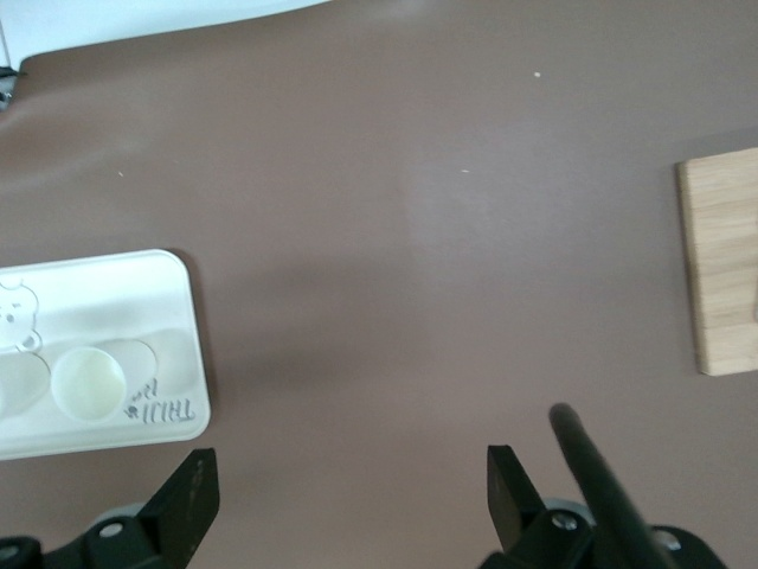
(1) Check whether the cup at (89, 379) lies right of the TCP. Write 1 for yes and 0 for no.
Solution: 0
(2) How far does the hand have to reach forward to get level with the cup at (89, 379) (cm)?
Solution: Still 28.8 centimeters.
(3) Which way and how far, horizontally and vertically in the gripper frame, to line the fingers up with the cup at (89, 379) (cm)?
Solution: The gripper should go 27.9 centimeters to the left and 6.7 centimeters down.
